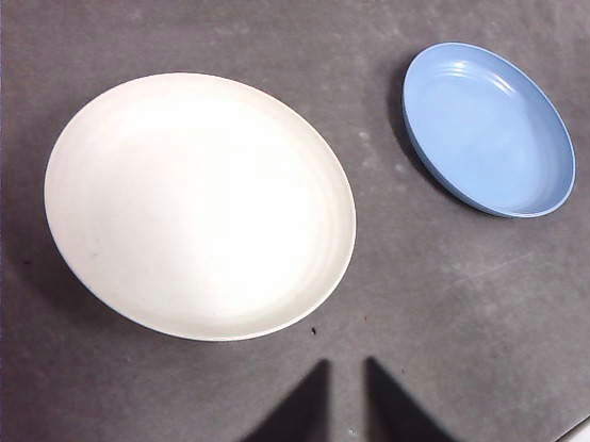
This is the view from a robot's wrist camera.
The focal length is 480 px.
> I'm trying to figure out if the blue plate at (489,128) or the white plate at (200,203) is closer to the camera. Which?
The white plate.
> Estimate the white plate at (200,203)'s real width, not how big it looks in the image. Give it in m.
0.199 m.
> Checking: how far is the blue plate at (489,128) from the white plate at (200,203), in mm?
309 mm.
